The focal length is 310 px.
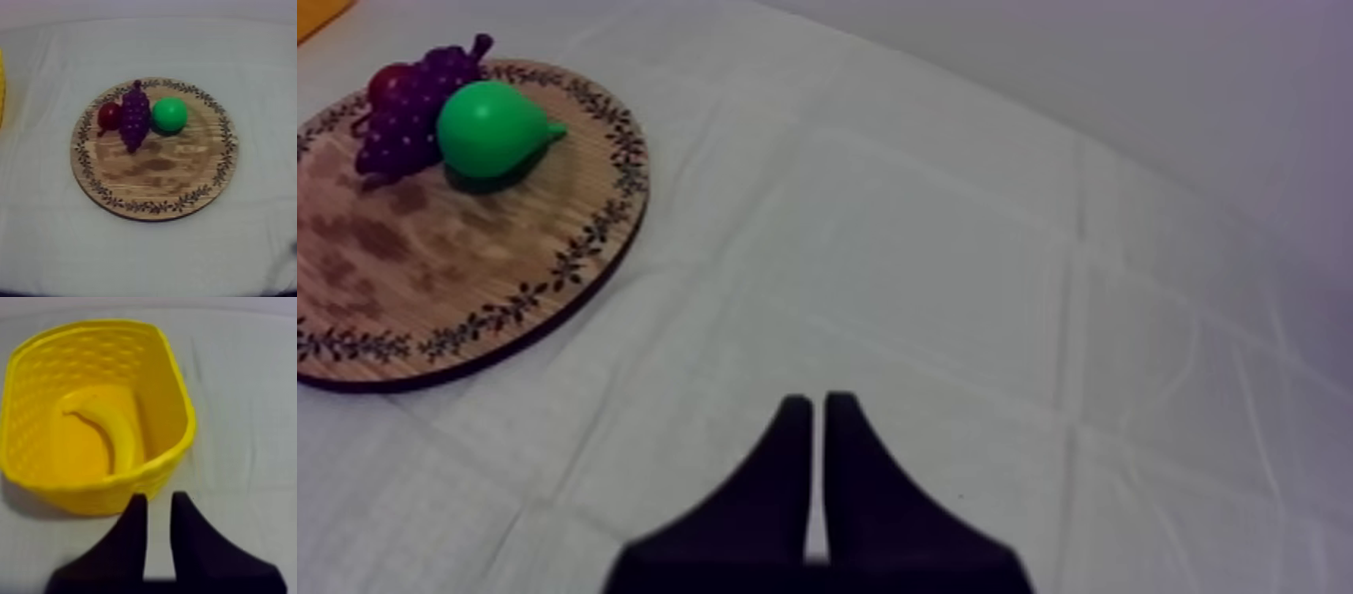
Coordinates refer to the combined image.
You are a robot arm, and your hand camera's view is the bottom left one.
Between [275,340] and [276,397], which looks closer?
[276,397]

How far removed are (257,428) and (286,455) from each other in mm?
58

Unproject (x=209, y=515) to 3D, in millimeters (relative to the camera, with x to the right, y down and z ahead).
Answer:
(71, 82, 349)

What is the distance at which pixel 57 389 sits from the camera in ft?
1.364

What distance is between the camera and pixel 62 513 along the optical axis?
35.1 cm

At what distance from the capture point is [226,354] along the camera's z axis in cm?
51.2

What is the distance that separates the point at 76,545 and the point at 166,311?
0.480m

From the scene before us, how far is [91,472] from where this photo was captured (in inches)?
14.73

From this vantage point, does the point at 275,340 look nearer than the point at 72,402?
No

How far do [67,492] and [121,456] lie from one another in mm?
133

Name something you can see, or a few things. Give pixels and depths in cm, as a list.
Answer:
- banana (113, 433): 39.5 cm
- yellow basket (32, 392): 36.9 cm

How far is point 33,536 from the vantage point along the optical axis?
1.100ft

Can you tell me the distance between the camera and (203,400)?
452mm

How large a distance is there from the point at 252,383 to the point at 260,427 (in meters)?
0.092

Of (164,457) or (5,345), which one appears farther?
(5,345)

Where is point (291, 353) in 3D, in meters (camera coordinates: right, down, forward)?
(0.271, -0.176, 0.518)

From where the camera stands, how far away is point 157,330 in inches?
13.82

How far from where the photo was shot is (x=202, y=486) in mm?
371
